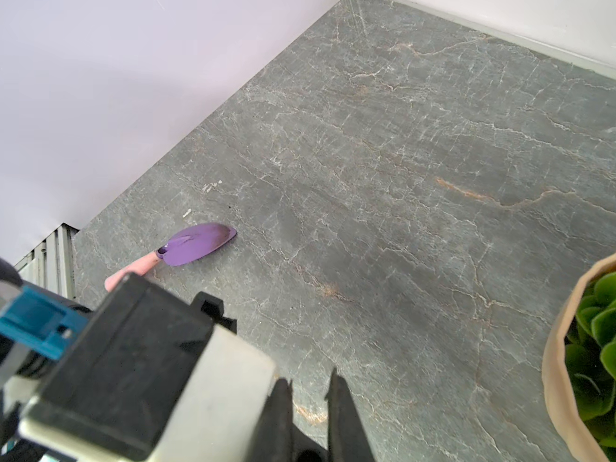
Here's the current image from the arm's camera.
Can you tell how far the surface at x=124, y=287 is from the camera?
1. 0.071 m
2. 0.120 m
1
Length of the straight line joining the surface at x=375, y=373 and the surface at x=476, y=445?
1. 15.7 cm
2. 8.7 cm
2
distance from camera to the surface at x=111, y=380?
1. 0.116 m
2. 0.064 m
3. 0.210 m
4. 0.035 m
2
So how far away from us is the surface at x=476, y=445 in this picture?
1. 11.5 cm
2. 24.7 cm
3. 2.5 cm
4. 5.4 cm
2
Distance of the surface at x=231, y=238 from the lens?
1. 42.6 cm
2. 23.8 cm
1
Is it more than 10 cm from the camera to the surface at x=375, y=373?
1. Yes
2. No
1
